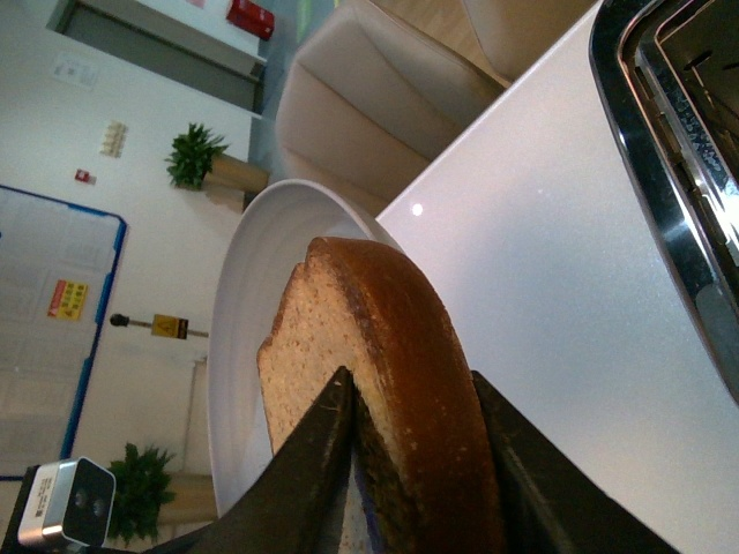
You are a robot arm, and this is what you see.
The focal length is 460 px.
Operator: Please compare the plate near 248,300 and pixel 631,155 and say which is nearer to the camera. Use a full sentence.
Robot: Looking at the plate near 248,300 and pixel 631,155, what sits nearer the lens is pixel 631,155.
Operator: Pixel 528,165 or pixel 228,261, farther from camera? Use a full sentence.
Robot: Looking at pixel 528,165 and pixel 228,261, the one further back is pixel 528,165.
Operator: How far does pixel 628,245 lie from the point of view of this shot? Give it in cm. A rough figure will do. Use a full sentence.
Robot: Measured from the camera, pixel 628,245 is 39 centimetres away.
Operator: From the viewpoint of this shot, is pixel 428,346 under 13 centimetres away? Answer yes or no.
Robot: yes
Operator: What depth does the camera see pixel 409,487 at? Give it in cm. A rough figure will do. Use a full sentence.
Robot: In this image, the depth of pixel 409,487 is roughly 7 centimetres.
